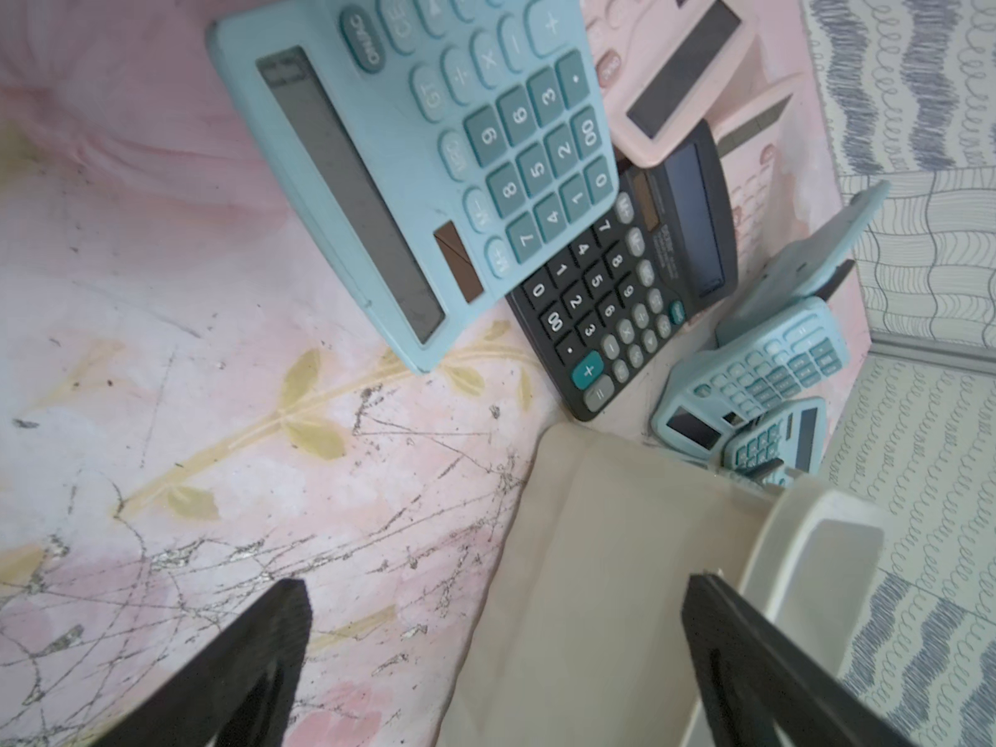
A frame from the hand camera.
Horizontally, relative to the light blue calculator seen at <424, 112>, is the black calculator seen at <648, 268> left or right in the picture? -> Right
If the gripper picked up the light blue calculator seen at <424, 112>, would it bring it closer to the camera or farther from the camera to place it at the black calculator seen at <648, 268>? -> Farther
which way vertically in the image should the gripper go to back away from the black calculator seen at <648, 268>, down or up? -> Down
In the image, does the black calculator seen at <648, 268> appear up or down from the light blue calculator seen at <424, 112>? -> Down
